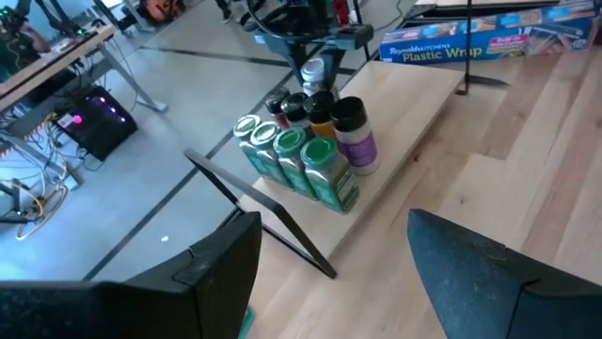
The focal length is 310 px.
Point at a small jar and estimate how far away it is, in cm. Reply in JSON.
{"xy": [331, 178], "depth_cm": 36.2}
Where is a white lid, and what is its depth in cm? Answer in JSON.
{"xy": [312, 70], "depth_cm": 47.8}
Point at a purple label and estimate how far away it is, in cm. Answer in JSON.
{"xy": [360, 152], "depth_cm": 41.1}
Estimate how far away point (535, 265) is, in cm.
6.5
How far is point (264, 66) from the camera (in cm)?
279.8
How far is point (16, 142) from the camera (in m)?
2.561
